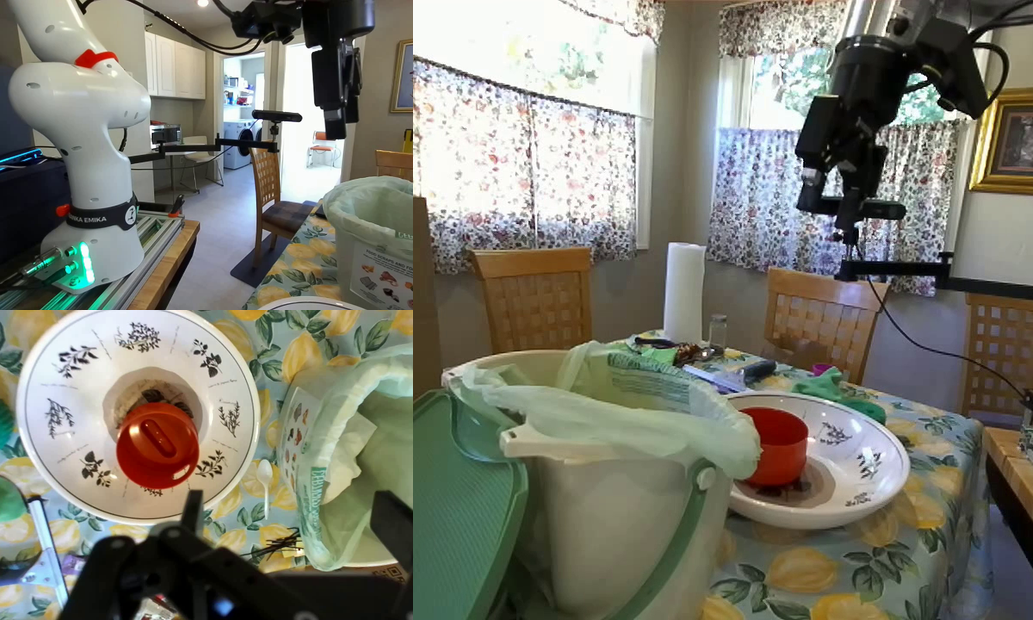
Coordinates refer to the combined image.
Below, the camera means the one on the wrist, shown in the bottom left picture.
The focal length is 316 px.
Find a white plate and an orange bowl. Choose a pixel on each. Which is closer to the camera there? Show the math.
White plate: at (83, 392), depth ~ 46.2 cm
Orange bowl: at (157, 447), depth ~ 51.1 cm
Compare the depths: 46.2 < 51.1
Closer to the camera: white plate
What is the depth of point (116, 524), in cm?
58.0
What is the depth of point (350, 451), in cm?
48.4
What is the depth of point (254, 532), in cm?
65.4
